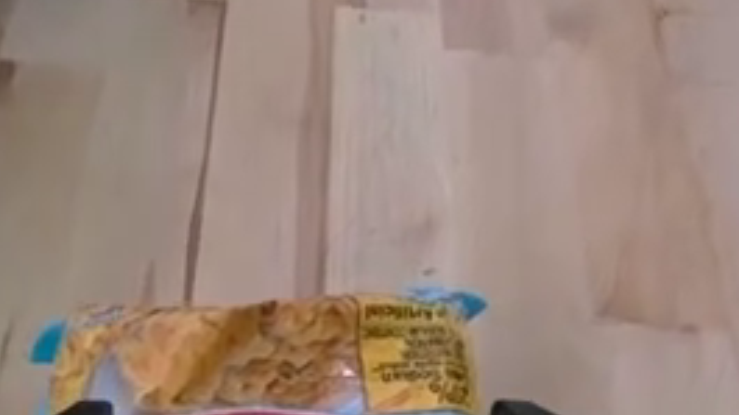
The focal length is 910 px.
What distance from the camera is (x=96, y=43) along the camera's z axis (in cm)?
35.3

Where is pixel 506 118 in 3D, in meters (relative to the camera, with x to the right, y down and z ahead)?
(0.049, -0.033, 0.357)

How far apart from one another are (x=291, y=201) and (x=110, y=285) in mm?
70

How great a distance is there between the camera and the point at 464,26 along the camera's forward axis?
38.7 cm

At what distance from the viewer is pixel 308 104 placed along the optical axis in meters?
0.348

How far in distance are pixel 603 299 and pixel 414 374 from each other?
0.341 feet

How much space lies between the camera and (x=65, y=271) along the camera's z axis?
0.287 meters

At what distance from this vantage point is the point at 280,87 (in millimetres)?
351

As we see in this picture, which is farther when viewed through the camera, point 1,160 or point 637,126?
point 637,126

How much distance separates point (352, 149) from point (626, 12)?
0.143 metres

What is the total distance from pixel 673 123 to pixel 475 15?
0.292 feet

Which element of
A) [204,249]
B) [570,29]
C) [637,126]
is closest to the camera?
[204,249]

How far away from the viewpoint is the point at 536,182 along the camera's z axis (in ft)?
1.113

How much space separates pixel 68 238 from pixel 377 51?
0.147m

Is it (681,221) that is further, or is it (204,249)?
(681,221)

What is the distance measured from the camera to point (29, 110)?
0.327 m

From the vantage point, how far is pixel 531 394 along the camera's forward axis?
28.6 cm

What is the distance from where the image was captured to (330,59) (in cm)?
36.4

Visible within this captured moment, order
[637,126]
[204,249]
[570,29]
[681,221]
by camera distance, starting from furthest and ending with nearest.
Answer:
[570,29] > [637,126] > [681,221] > [204,249]

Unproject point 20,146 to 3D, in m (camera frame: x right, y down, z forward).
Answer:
(-0.127, -0.023, 0.316)

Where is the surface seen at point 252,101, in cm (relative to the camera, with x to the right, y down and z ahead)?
(-4.6, -4.0, 34.5)

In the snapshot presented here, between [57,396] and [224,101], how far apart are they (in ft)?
0.500
